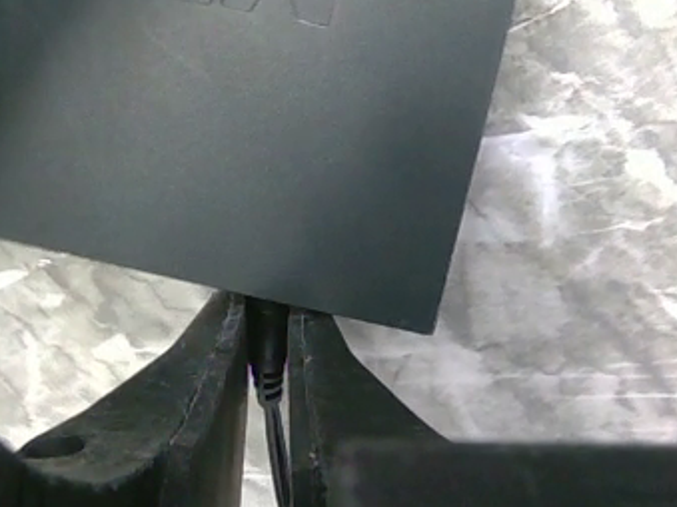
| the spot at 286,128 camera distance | 118 millimeters |
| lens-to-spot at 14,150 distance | 123 millimeters |
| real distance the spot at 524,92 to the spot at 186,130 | 58 millimeters |
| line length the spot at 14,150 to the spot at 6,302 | 48 millimeters |
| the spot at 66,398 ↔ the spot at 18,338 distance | 16 millimeters |
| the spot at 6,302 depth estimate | 160 millimeters |
